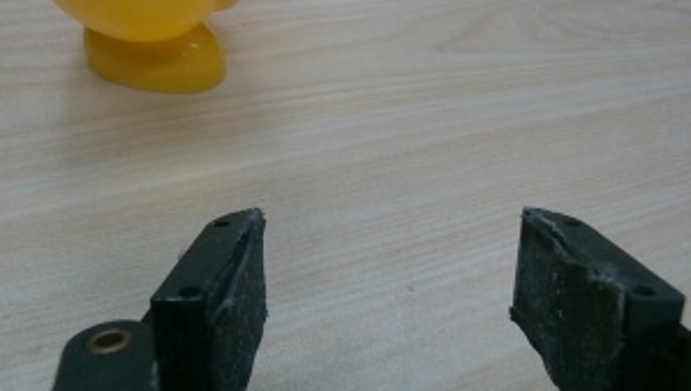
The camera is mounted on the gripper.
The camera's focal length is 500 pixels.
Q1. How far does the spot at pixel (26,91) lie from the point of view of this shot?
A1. About 17.6 cm from the camera.

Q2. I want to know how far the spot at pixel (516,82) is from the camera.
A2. The camera is 22.7 cm from the spot at pixel (516,82).

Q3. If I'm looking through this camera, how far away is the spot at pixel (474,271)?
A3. 16.2 cm, roughly.

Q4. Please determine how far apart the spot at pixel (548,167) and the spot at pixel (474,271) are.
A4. ~6.3 cm

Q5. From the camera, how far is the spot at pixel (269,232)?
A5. It's 15.9 cm away.

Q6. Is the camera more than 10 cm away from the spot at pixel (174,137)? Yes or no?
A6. Yes

